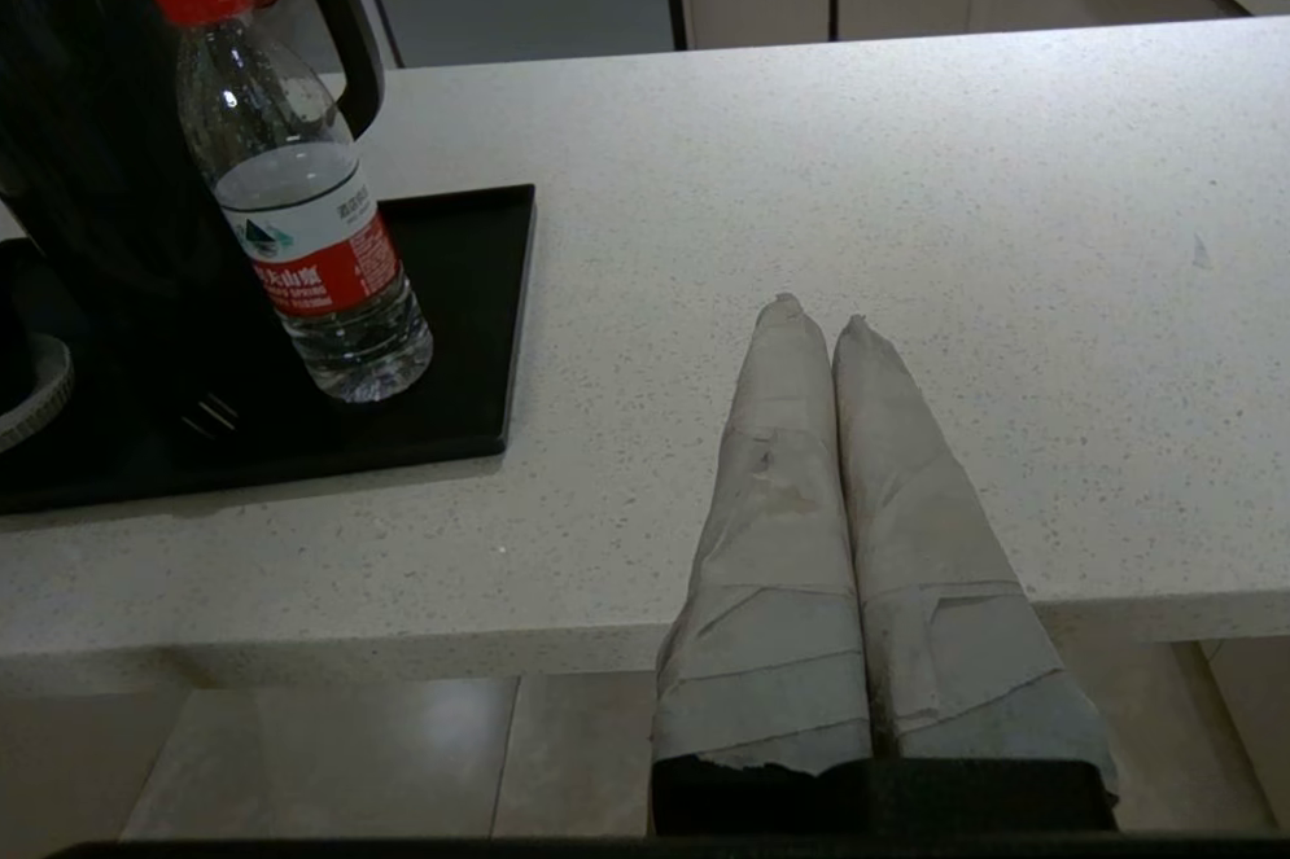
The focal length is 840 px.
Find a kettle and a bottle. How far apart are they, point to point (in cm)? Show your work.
Kettle: pixel (47, 34), depth ≈ 34.4 cm
Bottle: pixel (271, 148), depth ≈ 35.7 cm
Offset across the image ≈ 9.6 cm
Depth offset = 35.7 − 34.4 = 1.3 cm
Distance = √(offset across the image² + depth offset²) = √(9.6² + 1.3²) = 9.7 cm
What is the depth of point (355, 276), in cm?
39.7
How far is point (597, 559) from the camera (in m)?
0.371
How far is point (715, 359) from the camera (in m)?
0.461
